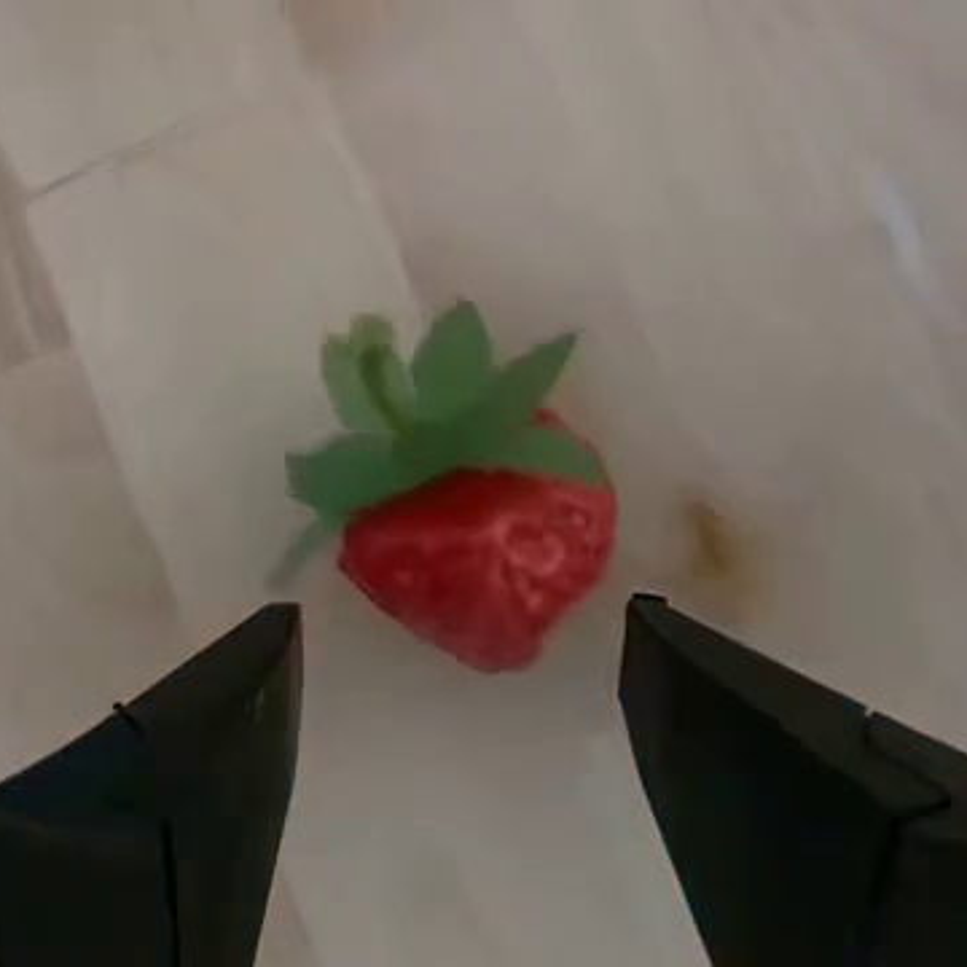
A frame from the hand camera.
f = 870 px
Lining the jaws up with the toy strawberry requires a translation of 0.0 centimeters right and 1.7 centimeters up.
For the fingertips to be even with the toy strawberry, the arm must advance 0.7 centimeters.
